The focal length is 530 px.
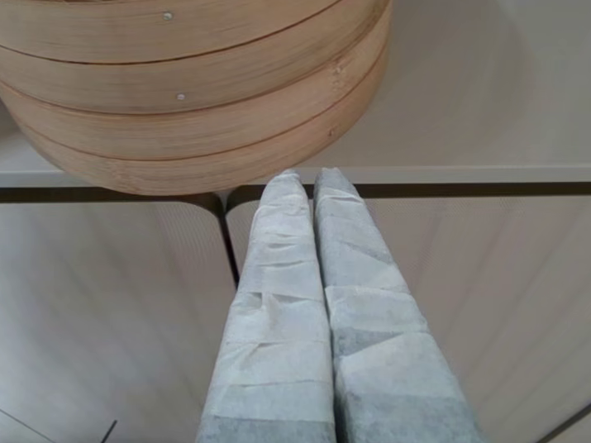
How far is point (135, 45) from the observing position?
0.769 ft

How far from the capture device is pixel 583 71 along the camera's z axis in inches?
14.77

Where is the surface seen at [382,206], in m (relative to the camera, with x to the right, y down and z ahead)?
(0.056, -0.010, 0.352)

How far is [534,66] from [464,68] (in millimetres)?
48

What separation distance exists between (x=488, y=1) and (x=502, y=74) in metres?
0.082

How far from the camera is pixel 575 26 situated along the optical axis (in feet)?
1.311

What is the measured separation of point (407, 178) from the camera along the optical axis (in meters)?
0.339

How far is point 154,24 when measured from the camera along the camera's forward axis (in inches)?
8.94

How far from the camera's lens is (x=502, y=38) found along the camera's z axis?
39.6 cm

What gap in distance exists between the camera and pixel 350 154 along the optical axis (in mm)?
345

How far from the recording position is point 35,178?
34.3cm

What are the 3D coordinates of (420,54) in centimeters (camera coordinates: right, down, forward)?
(9.1, -12.2, 39.2)

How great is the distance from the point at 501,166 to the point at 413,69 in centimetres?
9.9

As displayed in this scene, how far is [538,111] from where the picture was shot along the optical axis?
35.8 centimetres

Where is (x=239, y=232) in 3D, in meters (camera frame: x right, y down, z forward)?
(-0.041, 0.008, 0.384)
